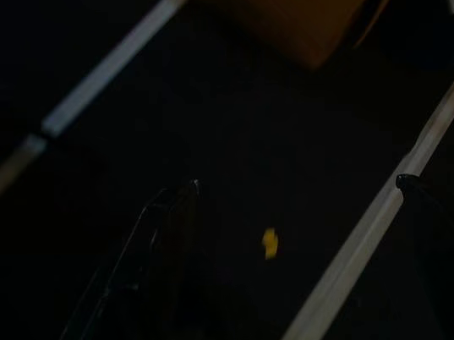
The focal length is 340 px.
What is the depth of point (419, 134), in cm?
62.8
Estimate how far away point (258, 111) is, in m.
0.593
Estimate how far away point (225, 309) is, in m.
0.515
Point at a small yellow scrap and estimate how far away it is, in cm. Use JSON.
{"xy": [269, 241], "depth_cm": 54.5}
